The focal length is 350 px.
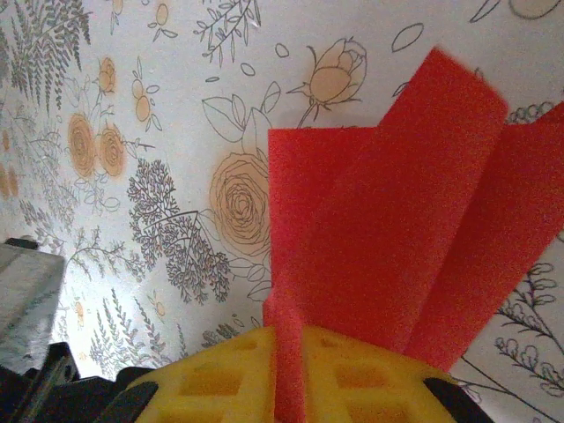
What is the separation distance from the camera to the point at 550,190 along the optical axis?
7.0 cm

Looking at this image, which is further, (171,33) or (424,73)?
(171,33)

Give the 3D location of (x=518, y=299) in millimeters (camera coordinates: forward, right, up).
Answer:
(77, 53, -20)

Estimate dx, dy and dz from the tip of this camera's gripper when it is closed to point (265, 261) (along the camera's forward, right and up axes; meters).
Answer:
(0.033, -0.008, 0.017)

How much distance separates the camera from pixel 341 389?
60 mm

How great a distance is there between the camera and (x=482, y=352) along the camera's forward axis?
84 millimetres

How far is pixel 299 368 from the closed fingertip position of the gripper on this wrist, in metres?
0.010

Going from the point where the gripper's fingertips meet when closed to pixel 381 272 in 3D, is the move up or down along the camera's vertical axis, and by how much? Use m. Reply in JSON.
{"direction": "up", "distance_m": 0.022}

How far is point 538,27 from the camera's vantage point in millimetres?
68

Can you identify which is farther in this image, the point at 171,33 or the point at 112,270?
the point at 112,270

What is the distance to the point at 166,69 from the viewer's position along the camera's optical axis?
0.147 m

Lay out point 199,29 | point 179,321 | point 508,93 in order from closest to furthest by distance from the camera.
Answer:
point 508,93 → point 199,29 → point 179,321

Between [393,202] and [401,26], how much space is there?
0.044 m

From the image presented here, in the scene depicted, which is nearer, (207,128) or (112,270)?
(207,128)

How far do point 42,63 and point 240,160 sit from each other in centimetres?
20.4

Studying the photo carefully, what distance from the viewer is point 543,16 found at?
0.067 m

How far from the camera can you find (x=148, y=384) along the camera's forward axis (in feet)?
0.205

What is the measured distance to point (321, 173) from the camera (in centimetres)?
9.2

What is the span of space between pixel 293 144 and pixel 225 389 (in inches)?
2.47

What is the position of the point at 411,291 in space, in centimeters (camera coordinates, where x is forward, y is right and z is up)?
(7.7, 2.9, -1.8)

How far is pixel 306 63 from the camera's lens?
103mm

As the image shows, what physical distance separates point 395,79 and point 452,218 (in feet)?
0.124

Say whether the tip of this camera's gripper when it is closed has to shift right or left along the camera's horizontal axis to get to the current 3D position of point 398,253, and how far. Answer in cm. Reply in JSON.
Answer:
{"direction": "right", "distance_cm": 2.4}

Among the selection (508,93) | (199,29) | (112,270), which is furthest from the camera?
(112,270)

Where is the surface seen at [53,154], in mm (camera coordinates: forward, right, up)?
(249, -169, 41)

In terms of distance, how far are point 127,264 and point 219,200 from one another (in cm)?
9.7
